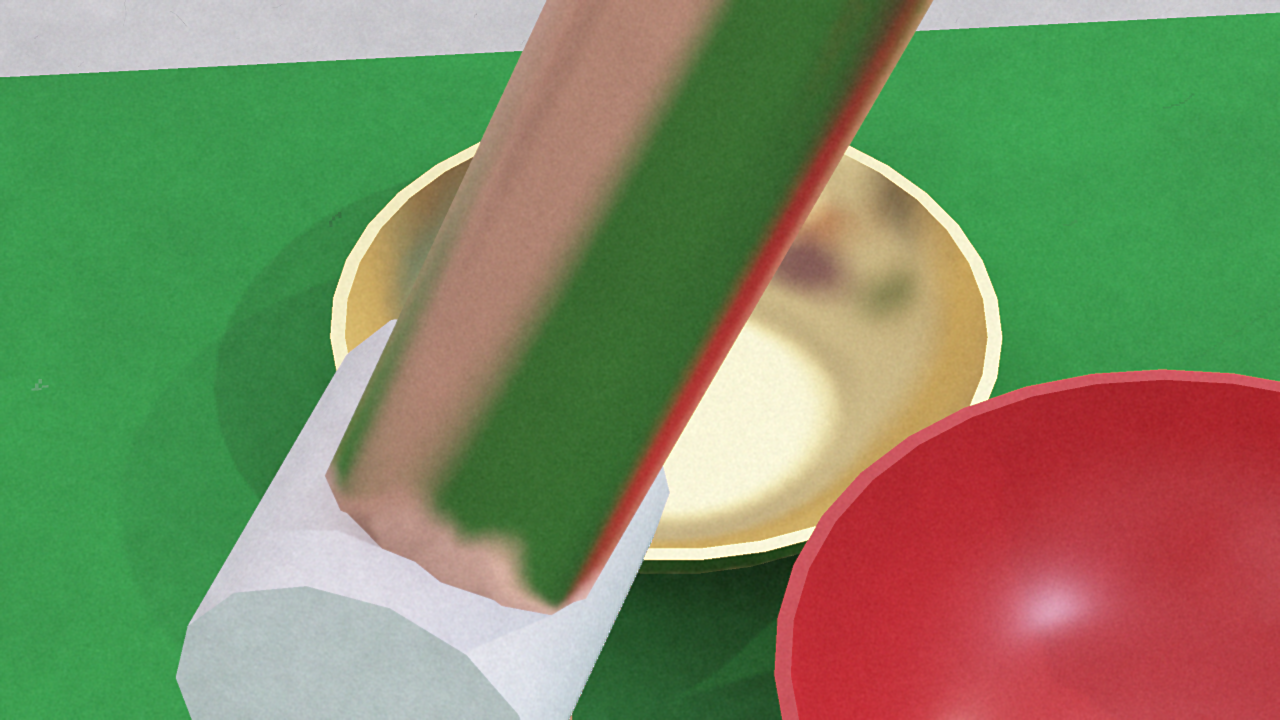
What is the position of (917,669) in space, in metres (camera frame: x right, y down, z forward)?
(0.055, 0.061, 0.702)

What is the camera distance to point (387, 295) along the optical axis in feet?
2.535

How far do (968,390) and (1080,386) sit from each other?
0.040 metres

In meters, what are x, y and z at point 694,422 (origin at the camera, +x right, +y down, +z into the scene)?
(0.012, 0.014, 0.771)

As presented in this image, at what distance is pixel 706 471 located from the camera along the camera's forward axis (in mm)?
760

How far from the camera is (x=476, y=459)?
46.0cm

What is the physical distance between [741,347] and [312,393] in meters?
0.095

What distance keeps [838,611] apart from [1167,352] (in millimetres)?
143

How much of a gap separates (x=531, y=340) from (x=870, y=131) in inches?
16.41

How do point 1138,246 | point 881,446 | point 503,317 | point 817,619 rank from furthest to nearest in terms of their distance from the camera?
point 1138,246, point 881,446, point 817,619, point 503,317

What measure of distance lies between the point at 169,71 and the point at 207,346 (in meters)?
0.099

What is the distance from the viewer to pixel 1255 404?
28.12 inches

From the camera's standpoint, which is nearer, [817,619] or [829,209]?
[817,619]

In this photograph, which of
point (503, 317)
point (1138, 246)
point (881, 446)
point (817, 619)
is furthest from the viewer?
point (1138, 246)

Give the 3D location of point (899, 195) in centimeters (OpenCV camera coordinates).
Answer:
(5.7, -3.6, 78.7)

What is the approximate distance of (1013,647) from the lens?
715 mm

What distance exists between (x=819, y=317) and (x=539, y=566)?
0.323 metres

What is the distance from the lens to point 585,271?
0.431m

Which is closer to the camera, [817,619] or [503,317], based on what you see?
[503,317]

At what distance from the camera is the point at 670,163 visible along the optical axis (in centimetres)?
41.6

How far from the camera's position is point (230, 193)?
83.1 cm

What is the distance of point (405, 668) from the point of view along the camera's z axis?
0.479 m

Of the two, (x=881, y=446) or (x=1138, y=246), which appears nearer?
(x=881, y=446)
